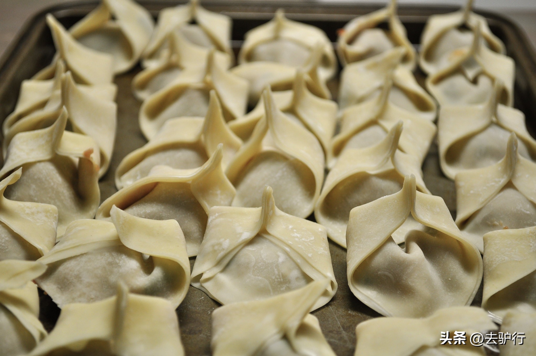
The real-world distance between the wonton wrapper seen at 117,260 and the point at 252,289 is approximately 51 mm.
The real-world distance between the point at 487,204 and the point at 167,193 is approximately 131 mm.
Of the pair the point at 462,183 and the point at 252,289, the one farther out is the point at 462,183.
From where the picture was taken, the wonton wrapper seen at 117,260 is about 289 mm away.
